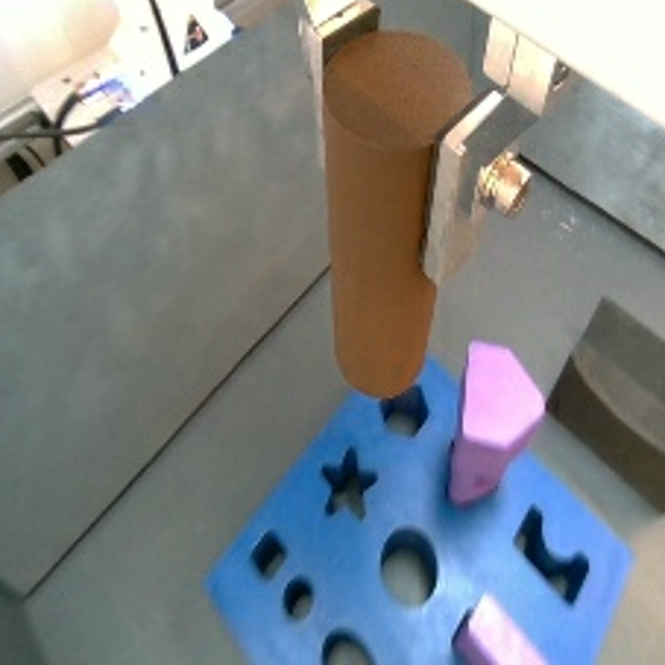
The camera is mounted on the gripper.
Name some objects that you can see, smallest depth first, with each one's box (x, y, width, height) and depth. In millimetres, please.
1. purple block: [448, 340, 97, 164]; 287 mm
2. blue shape sorter board: [208, 360, 425, 305]; 342 mm

